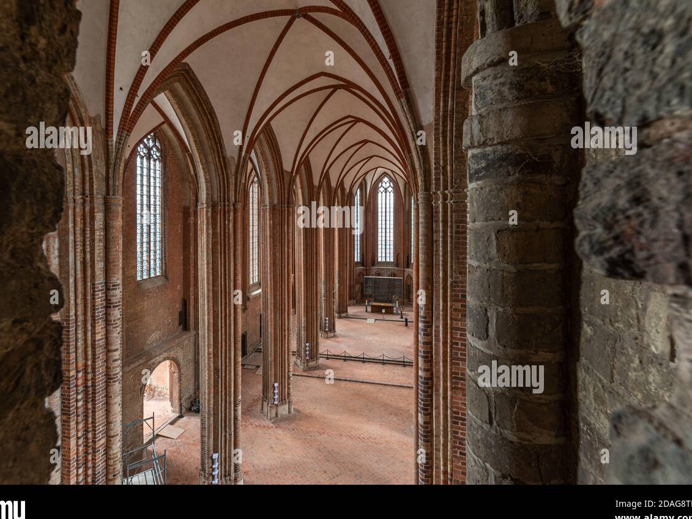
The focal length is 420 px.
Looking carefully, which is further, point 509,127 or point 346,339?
point 346,339

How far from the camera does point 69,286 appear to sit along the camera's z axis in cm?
587

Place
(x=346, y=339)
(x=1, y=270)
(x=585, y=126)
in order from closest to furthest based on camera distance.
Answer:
1. (x=1, y=270)
2. (x=585, y=126)
3. (x=346, y=339)

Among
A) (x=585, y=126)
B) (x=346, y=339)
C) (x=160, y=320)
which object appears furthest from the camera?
(x=346, y=339)

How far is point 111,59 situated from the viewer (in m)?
5.89

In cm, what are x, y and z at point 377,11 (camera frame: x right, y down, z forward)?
(44, -352, 590)

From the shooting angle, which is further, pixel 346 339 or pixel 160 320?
pixel 346 339

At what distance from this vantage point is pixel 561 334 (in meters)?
1.68

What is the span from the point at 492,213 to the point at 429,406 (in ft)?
16.0

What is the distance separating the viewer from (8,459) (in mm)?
1050

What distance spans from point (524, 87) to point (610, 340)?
0.98 meters

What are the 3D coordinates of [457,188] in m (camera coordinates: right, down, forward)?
(1.42, -0.91, 5.41)

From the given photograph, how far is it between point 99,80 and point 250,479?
8.23m

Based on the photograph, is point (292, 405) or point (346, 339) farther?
point (346, 339)

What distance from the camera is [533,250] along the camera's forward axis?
1.69 m

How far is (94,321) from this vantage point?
6048 mm

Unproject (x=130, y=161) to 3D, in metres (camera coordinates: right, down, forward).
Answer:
(-5.48, -2.50, 10.43)

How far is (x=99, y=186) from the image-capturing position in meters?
6.07

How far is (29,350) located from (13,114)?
64 centimetres

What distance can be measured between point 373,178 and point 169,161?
56.6 ft

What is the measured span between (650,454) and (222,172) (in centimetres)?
919

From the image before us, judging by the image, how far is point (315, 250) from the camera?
1667 centimetres

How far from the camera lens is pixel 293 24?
7989 mm
